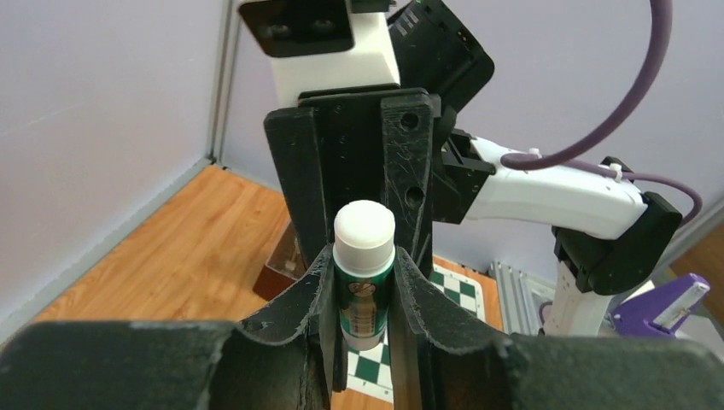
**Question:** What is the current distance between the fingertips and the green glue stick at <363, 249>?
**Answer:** Around 4.9 centimeters, I'd say.

